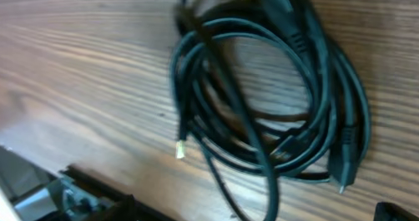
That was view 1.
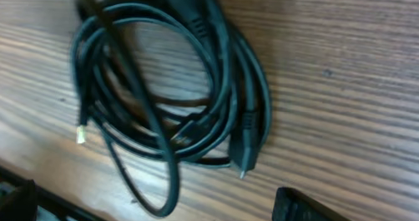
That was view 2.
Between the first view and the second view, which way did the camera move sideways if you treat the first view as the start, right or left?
right
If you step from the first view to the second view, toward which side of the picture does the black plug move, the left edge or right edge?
left edge
